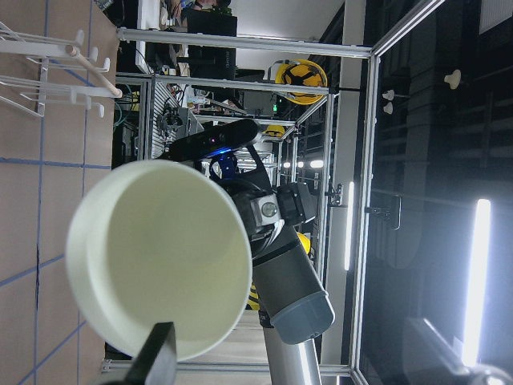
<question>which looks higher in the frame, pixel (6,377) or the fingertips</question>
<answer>The fingertips.</answer>
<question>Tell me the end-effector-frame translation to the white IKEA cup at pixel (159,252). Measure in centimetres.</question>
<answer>6.5 centimetres to the left, 2.3 centimetres up, 3.7 centimetres forward.</answer>
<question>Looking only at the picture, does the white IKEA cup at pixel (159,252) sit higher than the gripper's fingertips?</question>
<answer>Yes.</answer>
